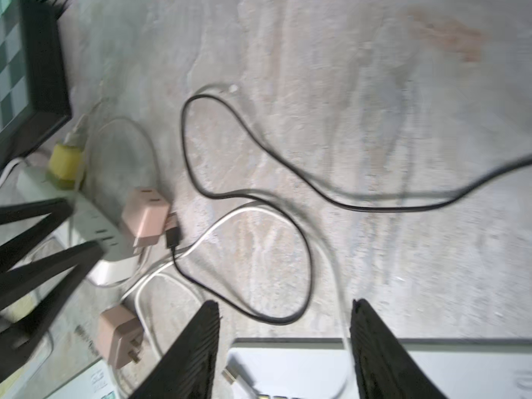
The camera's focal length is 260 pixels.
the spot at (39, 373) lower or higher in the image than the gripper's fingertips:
lower
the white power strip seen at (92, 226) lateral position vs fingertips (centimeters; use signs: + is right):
-21.3
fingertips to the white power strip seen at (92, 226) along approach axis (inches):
6.5
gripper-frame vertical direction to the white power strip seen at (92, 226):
down
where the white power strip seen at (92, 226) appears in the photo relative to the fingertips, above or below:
above
